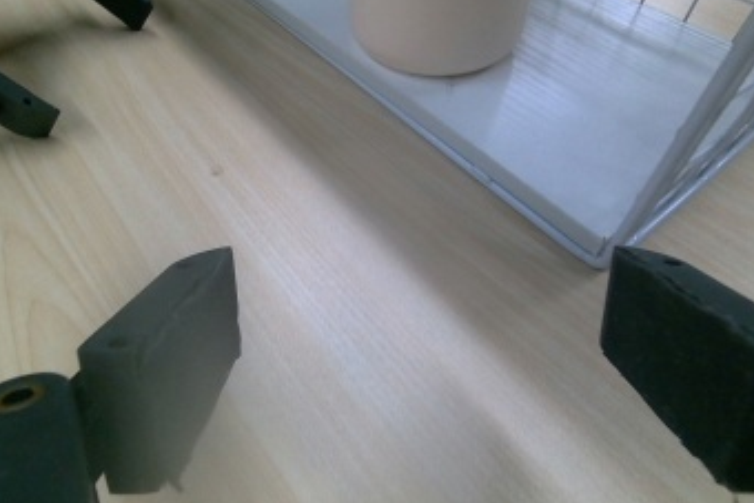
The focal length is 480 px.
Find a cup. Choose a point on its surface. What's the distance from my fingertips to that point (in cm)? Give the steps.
Where the fingertips would meet: pixel (416, 271), depth ≈ 11.2 cm
Cup: pixel (435, 25), depth ≈ 19.6 cm
Ahead = object depth − fingertip depth = 19.6 − 11.2 = 8.4 cm
Right of the fingertips ≈ 1.5 cm
Down from the fingertips ≈ -9.6 cm
Total distance = √(ahead² + right² + down²) = √(8.4² + 1.5² + (-9.6)²) = 12.8 cm
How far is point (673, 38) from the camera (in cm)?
24.0
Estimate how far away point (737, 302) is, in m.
0.074
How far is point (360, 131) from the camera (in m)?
0.221
